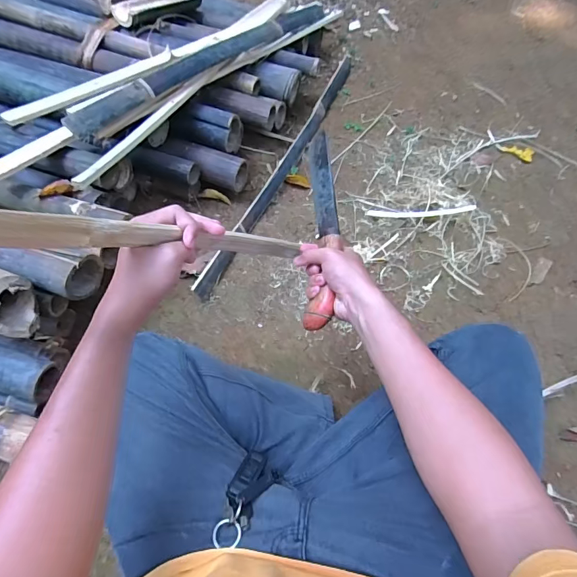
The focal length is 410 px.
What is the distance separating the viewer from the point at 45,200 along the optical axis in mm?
750

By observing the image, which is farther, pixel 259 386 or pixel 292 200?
pixel 292 200

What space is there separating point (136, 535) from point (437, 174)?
101.5 cm

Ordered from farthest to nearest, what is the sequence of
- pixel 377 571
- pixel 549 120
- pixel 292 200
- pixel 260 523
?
pixel 549 120, pixel 292 200, pixel 260 523, pixel 377 571

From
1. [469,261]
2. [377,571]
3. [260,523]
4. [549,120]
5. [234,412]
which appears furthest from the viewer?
[549,120]

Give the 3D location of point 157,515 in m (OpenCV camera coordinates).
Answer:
(-0.159, 0.275, 0.497)

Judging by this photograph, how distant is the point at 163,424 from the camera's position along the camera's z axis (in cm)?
57.1

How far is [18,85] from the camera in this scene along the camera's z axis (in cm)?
92.5

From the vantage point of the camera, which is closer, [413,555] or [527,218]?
[413,555]

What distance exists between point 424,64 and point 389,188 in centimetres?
57.9

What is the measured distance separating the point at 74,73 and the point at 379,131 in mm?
802

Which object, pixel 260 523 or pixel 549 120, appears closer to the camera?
pixel 260 523

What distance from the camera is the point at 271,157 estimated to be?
110.1 centimetres

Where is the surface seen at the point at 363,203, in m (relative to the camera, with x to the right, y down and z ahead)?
(0.190, -0.214, 1.038)

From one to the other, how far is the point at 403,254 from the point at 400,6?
1.106 meters

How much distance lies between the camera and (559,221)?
1.004 meters

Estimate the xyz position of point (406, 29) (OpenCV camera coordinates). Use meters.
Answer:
(0.412, -0.901, 1.435)

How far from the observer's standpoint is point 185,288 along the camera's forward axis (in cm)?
91.4

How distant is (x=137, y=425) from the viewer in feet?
1.897

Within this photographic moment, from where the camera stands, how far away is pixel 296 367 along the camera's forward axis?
84.0 centimetres

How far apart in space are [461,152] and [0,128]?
1.090m

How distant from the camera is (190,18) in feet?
4.098

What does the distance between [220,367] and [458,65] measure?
125.6 centimetres
